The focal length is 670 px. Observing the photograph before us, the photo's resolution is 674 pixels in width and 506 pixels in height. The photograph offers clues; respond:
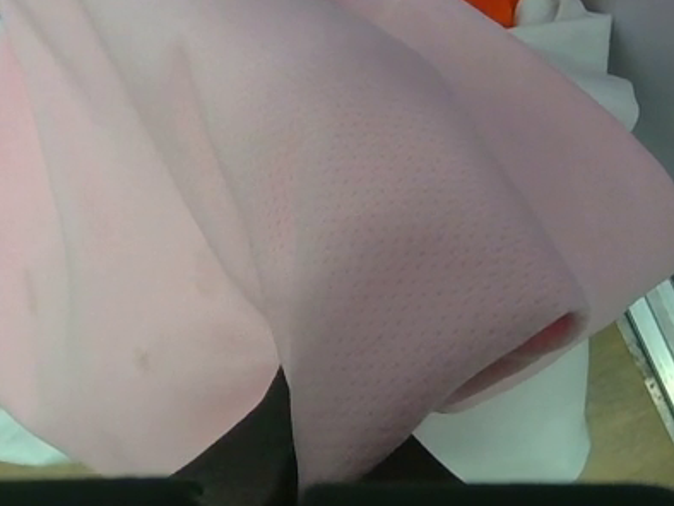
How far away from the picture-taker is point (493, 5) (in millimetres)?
267

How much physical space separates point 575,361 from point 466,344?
17.5 centimetres

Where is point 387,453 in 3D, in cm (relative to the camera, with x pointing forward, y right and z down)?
(8.7, 0.7, 2.6)

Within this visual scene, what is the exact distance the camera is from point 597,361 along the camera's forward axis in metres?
0.296

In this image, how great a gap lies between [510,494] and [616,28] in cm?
25.8

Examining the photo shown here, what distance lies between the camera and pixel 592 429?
29.7 centimetres

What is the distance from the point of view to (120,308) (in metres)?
0.190

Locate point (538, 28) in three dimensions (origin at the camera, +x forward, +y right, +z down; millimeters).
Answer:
(254, 76, -85)

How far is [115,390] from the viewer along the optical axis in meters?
0.197

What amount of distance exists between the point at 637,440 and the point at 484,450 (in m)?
0.091

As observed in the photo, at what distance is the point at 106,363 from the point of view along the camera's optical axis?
0.196 meters

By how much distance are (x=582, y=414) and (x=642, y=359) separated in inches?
2.67

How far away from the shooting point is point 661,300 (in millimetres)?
302

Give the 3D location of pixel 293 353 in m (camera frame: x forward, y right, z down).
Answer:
(0.107, -0.007, 0.016)

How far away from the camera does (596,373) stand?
0.972 feet

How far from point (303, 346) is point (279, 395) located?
13mm

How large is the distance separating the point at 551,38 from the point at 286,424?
0.687ft

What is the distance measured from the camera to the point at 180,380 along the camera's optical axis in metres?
0.184
